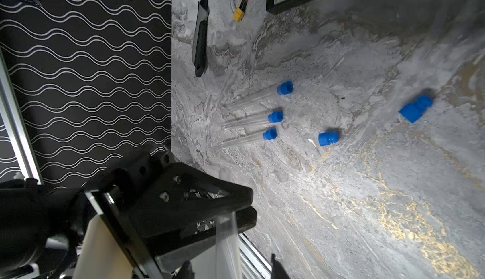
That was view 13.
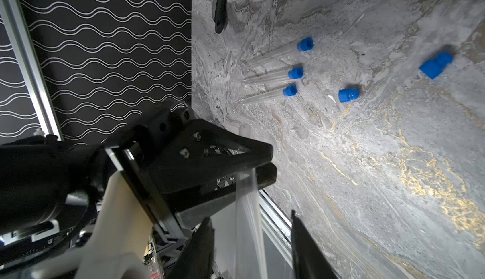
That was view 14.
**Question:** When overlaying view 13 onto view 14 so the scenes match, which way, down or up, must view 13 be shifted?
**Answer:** up

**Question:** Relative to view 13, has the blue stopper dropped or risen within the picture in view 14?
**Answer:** risen

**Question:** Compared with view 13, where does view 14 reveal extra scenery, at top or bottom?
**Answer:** bottom

